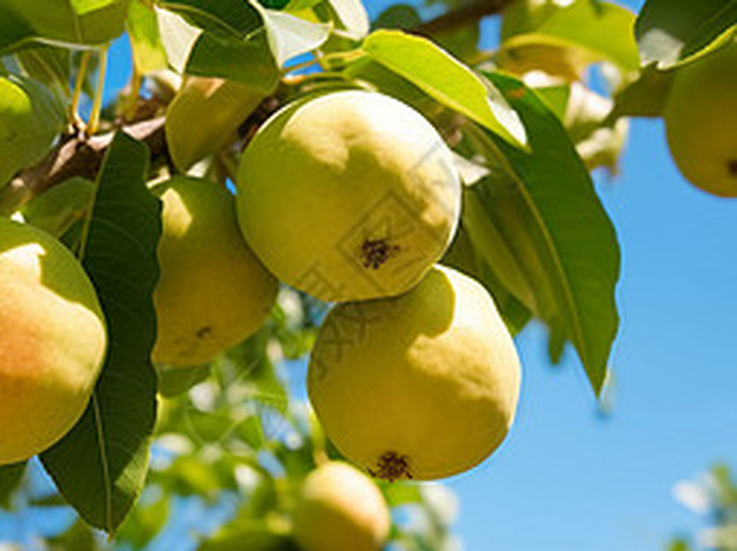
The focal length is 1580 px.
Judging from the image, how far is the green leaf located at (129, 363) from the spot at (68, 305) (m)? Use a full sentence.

The distance separating the green leaf located at (129, 363) and the spot at (68, 305) is roughly 0.048 metres.

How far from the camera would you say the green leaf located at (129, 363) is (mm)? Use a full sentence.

The distance from the camera to the green leaf located at (129, 363) is 470 millimetres.

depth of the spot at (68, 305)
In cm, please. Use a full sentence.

The spot at (68, 305) has a depth from the camera of 42.8 centimetres.

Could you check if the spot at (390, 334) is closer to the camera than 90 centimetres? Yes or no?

Yes

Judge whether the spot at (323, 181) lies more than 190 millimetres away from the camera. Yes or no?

Yes

